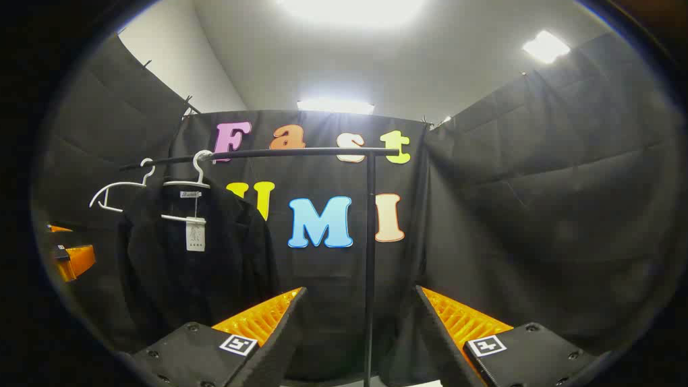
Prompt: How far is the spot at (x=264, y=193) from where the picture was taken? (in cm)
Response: 115.3

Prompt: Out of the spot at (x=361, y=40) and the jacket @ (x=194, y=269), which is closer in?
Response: jacket @ (x=194, y=269)

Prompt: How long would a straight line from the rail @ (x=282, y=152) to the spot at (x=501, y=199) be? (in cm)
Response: 74.9

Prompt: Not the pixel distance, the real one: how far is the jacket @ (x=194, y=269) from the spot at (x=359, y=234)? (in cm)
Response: 81.1

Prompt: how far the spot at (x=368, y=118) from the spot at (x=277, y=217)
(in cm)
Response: 92.3

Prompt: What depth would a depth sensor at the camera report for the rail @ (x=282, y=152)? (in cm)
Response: 43.8

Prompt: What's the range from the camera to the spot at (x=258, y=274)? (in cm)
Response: 49.8

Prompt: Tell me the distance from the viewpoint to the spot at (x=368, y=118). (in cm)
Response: 137.3

